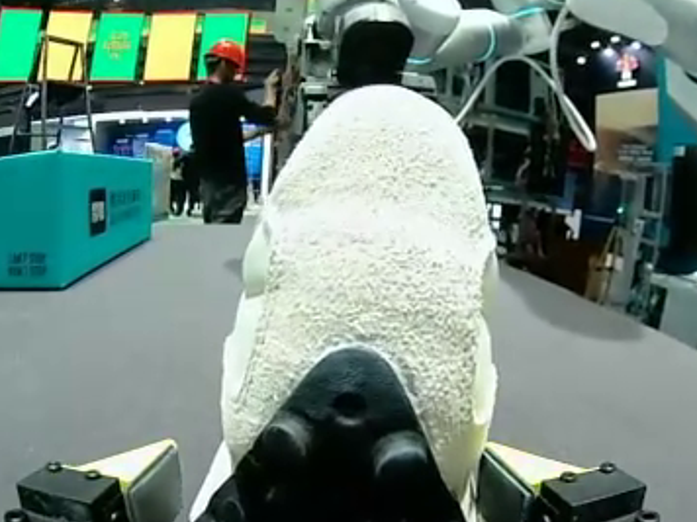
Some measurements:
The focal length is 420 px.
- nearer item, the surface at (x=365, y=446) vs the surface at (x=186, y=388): surface at (x=365, y=446)
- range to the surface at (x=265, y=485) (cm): 8
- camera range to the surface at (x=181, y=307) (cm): 33
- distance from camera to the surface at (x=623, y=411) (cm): 19
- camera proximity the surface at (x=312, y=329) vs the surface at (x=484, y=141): surface at (x=312, y=329)
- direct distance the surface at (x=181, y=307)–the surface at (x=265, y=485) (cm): 28
